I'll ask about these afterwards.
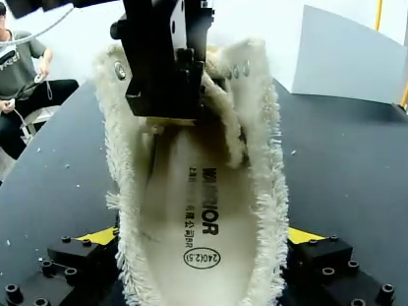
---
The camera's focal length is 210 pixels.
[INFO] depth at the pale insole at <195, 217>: 10.9 centimetres.
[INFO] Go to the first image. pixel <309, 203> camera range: 14.0 centimetres.
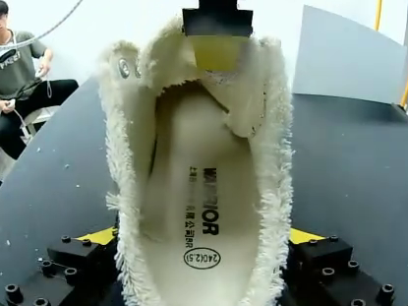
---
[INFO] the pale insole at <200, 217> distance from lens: 11.1 centimetres.
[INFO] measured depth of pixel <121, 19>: 113.5 centimetres.
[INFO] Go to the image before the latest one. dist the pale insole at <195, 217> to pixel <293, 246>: 5.5 centimetres.
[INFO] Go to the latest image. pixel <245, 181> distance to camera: 12.1 centimetres.
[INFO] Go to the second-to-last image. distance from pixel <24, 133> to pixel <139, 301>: 201.3 centimetres.
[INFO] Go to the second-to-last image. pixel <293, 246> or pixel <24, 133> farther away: Pixel <24, 133>.
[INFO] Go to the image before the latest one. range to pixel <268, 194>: 8.2 centimetres.
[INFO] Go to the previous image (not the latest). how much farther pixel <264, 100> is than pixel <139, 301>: 3.2 centimetres.
